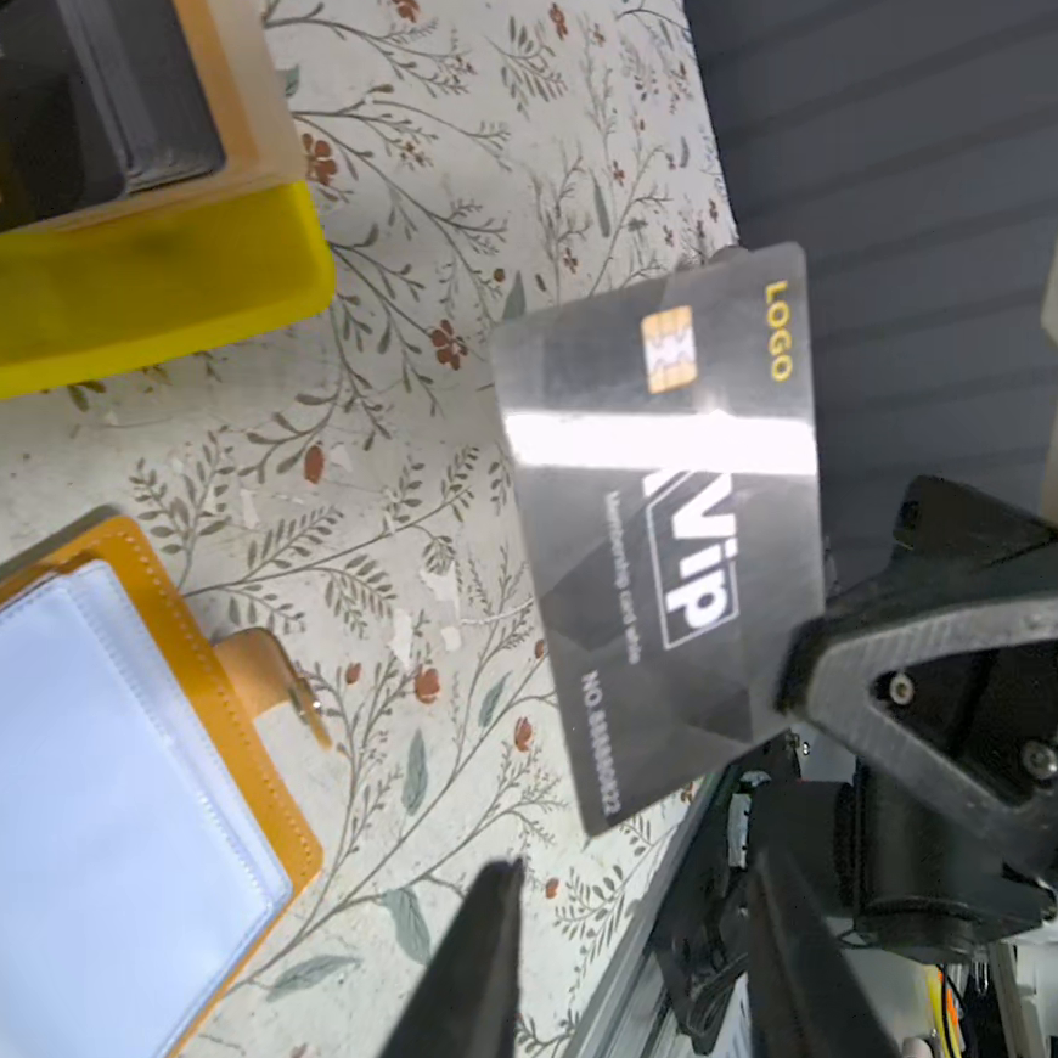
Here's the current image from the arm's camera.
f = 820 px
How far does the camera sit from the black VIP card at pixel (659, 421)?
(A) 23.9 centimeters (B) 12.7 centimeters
B
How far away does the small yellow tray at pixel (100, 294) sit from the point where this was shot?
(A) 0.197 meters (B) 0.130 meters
A
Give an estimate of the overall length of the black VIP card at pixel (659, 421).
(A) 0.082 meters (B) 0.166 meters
A
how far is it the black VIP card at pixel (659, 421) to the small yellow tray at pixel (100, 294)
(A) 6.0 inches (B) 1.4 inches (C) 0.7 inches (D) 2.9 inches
A
